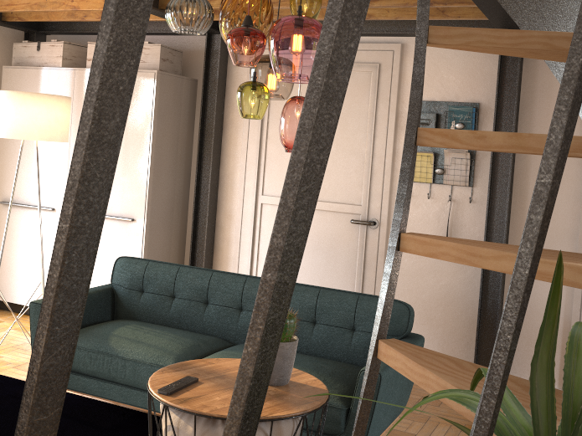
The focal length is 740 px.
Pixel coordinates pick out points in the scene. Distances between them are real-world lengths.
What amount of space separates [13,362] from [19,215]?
4.96 feet

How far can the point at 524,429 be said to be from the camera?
0.92 meters

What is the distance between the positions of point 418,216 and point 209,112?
180 cm

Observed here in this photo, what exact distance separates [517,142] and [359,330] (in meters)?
2.47

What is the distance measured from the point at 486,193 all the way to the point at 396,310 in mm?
1554

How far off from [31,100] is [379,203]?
8.00 feet

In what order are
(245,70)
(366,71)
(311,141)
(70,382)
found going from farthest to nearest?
(245,70)
(366,71)
(70,382)
(311,141)

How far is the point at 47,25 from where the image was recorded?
634 cm

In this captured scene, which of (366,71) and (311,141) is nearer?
(311,141)

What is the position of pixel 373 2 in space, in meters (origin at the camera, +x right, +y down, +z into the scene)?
(0.49, -1.27, 4.30)

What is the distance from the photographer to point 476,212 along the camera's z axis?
16.5 feet

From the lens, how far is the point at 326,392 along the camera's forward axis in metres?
2.82

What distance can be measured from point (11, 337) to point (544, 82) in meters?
4.09

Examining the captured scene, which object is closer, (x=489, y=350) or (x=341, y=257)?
(x=489, y=350)

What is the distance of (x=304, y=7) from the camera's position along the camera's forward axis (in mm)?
2838

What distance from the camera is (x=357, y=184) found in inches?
211

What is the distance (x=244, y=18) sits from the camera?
2837 mm

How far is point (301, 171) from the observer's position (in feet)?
2.01

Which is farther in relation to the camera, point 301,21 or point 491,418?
point 301,21

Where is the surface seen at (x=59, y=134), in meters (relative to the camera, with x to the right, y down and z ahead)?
(-1.38, -0.50, 4.40)

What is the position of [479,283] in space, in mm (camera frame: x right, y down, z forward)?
(1265, 435, 5049)

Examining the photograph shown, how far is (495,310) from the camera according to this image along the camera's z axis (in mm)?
4932

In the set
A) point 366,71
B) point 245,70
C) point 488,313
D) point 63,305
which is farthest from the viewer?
point 245,70
